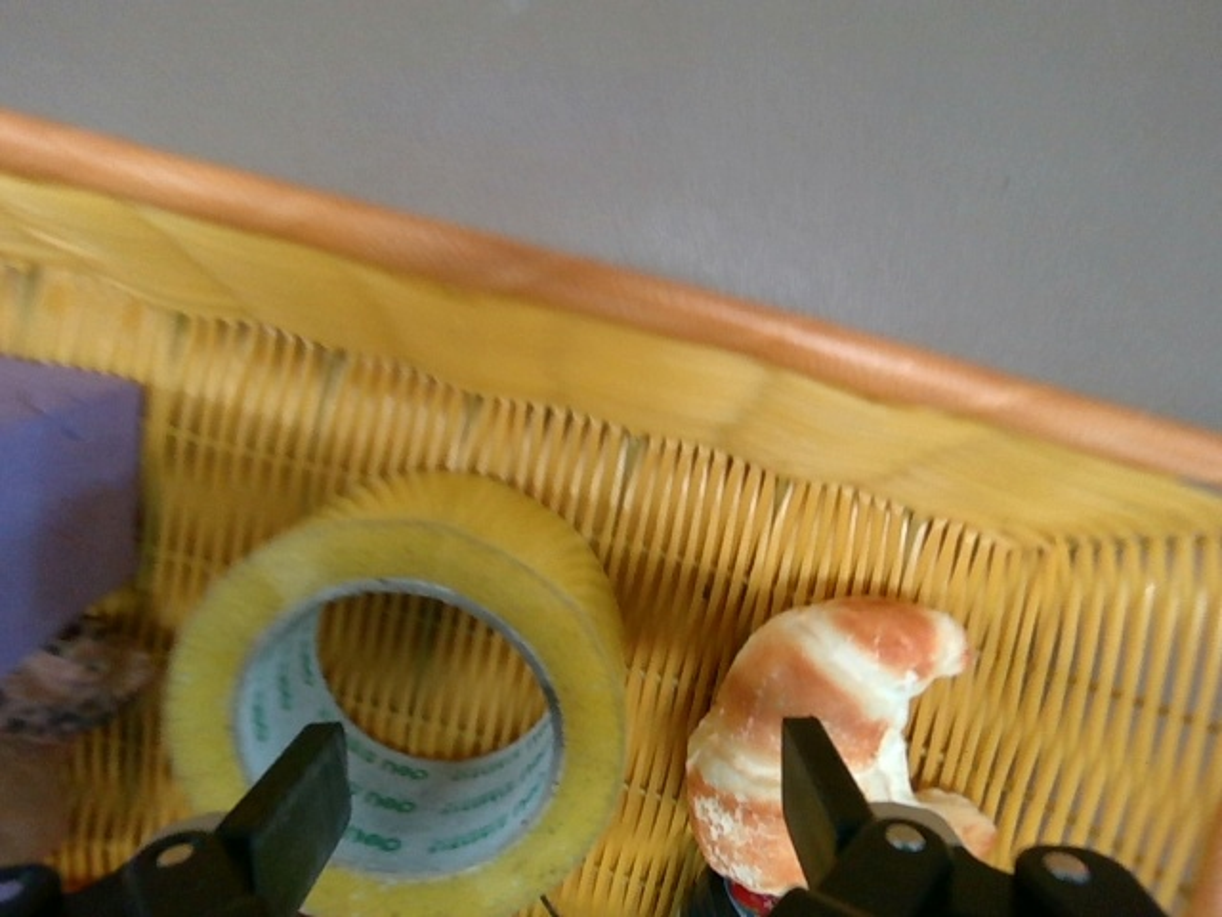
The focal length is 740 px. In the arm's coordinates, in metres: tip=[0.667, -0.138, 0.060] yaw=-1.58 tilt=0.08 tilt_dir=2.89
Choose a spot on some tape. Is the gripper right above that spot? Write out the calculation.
Tape: at (472, 835)
Going straight down, the gripper lands at: (569, 708)
Error right in the image ~ -0.028 m
Error up in the image ~ -0.043 m
Image right, in the arm's axes = (cos(yaw), sin(yaw)) = (cos(-1.58), sin(-1.58)) = (-0.009, -1.000)
Image up, in the arm's axes = (-sin(yaw), cos(yaw)) = (1.000, -0.009)
Move = error right * image right + error up * image up = -0.028 * (-0.009, -1.000) + (-0.043) * (1.000, -0.009) = (-0.043, 0.028) m
Target = tip + move = (0.667, -0.138) + (-0.043, 0.028) = (0.624, -0.110) m
Length of the move = sqrt((-0.043)**2 + 0.028**2) = 0.051 m
Lined up (within 0.02 m)? 0.051 >= 0.02, so no
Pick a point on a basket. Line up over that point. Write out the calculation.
Basket: at (753, 463)
Going straight down, the gripper lands at: (569, 708)
Error right in the image ~ 0.049 m
Error up in the image ~ 0.049 m
Image right, in the arm's axes = (cos(yaw), sin(yaw)) = (cos(-1.58), sin(-1.58)) = (-0.009, -1.000)
Image up, in the arm's axes = (-sin(yaw), cos(yaw)) = (1.000, -0.009)
Move = error right * image right + error up * image up = 0.049 * (-0.009, -1.000) + 0.049 * (1.000, -0.009) = (0.049, -0.049) m
Target = tip + move = (0.667, -0.138) + (0.049, -0.049) = (0.716, -0.187) m
Length of the move = sqrt(0.049**2 + (-0.049)**2) = 0.069 m
Lined up before the move (within 0.02 m)? 0.069 >= 0.02, so no
